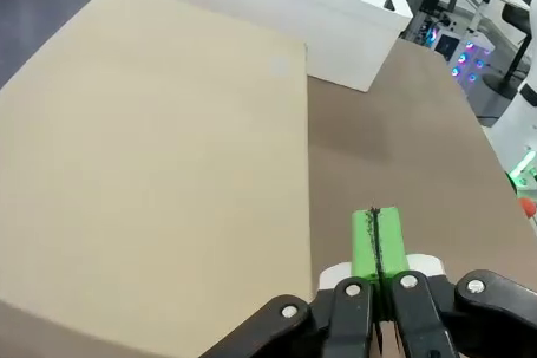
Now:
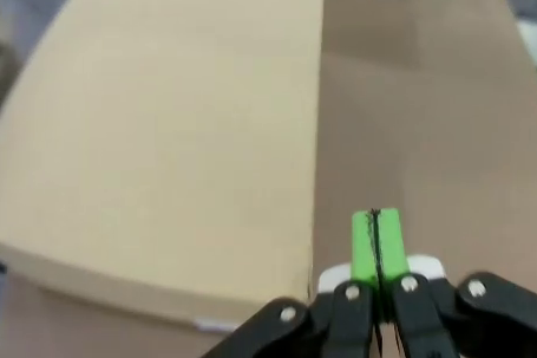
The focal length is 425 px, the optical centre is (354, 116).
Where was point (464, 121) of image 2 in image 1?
[435, 209]
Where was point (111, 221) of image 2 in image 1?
[85, 268]
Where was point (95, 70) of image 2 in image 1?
[74, 110]
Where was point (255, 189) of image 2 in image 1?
[247, 249]
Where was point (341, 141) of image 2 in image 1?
[315, 224]
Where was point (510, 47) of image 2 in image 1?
[473, 142]
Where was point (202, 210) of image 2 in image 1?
[189, 267]
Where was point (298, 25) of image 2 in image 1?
[283, 96]
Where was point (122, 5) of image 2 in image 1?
[106, 53]
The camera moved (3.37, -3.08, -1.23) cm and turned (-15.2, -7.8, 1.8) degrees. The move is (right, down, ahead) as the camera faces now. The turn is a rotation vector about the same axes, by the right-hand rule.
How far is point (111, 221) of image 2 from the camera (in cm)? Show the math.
In image 1: (85, 268)
Lens distortion: too large to triangulate
Depth by eye ~ 20.6 cm
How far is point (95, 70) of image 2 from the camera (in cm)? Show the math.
In image 1: (74, 110)
Lens distortion: too large to triangulate
Depth by eye ~ 26.2 cm
